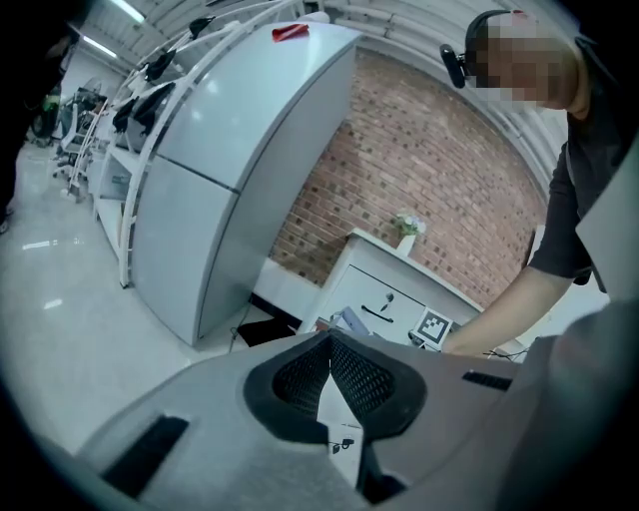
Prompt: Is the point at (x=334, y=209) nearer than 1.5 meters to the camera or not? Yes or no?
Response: yes

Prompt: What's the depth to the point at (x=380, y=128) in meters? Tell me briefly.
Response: 0.815 meters or so.

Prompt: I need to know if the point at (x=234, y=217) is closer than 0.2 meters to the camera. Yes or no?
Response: no

